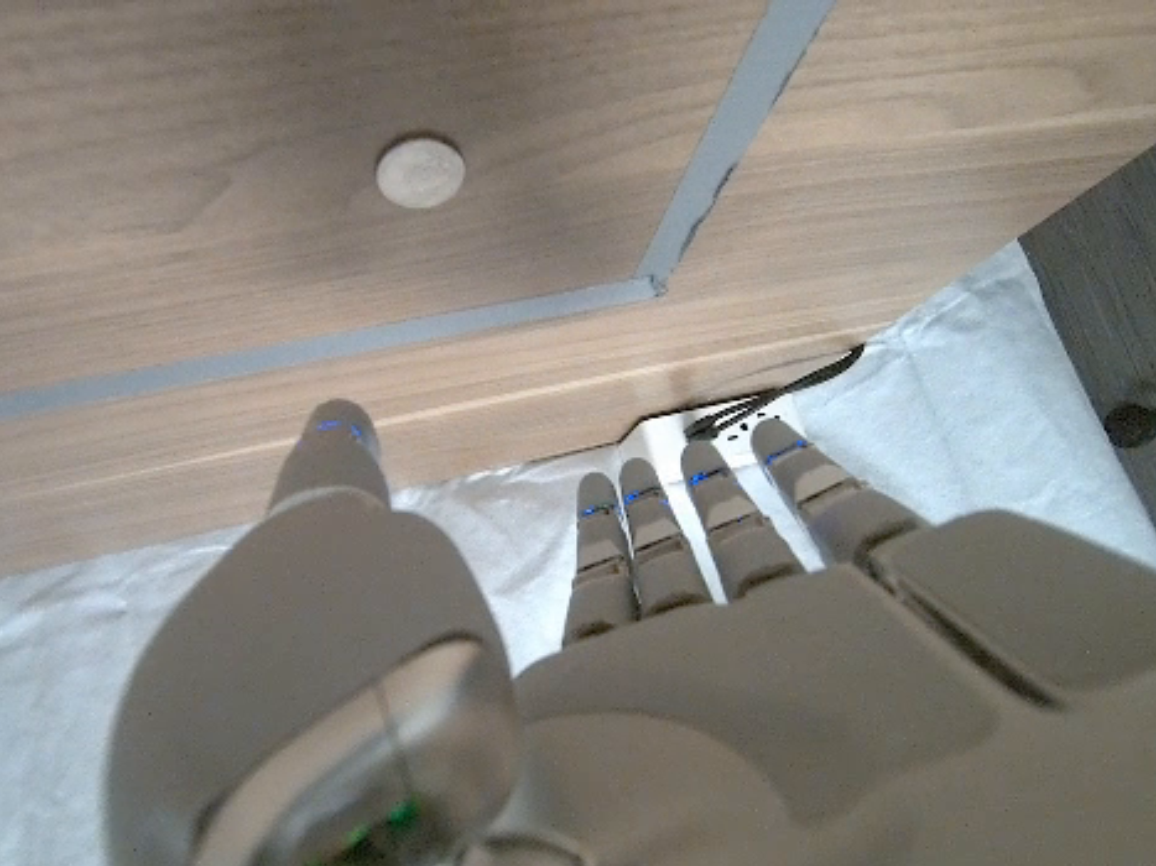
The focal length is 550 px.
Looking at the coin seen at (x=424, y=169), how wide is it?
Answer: 2.3 cm.
